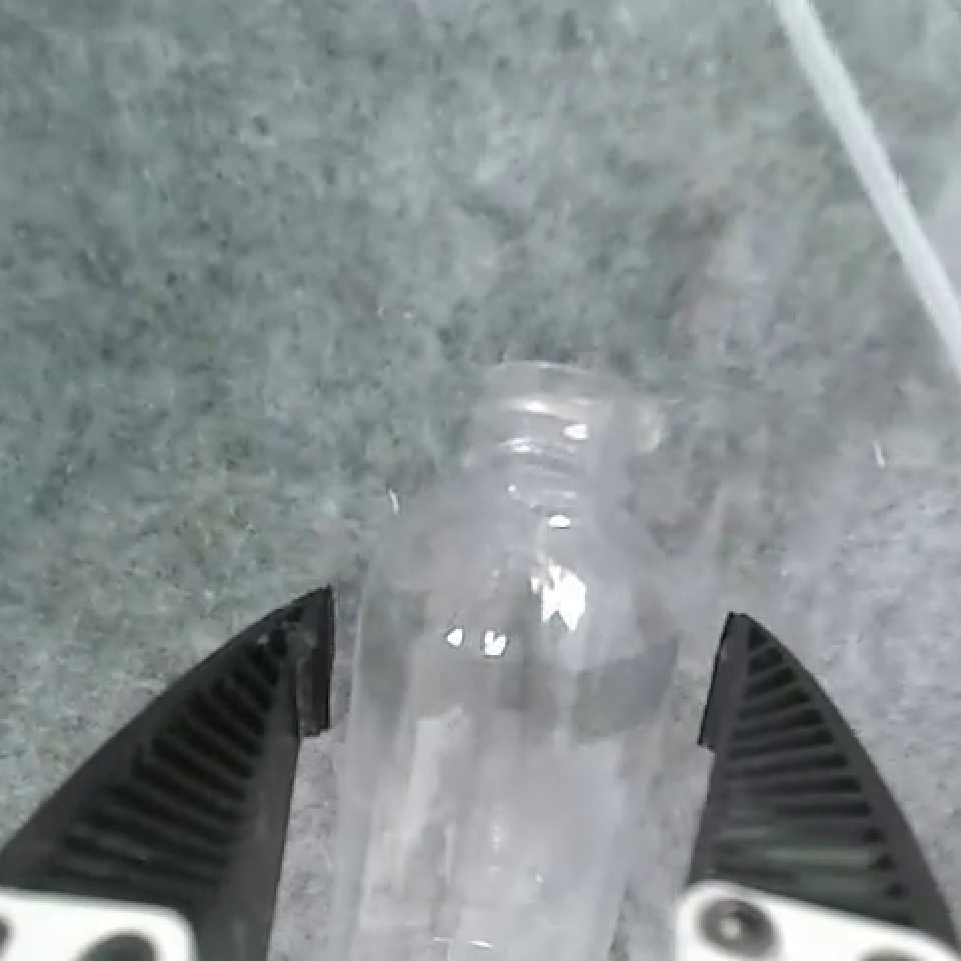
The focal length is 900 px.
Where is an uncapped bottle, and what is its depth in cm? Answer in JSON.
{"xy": [503, 701], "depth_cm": 13.9}
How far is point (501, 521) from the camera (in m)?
0.139
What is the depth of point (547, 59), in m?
0.118
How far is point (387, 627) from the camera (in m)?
0.137
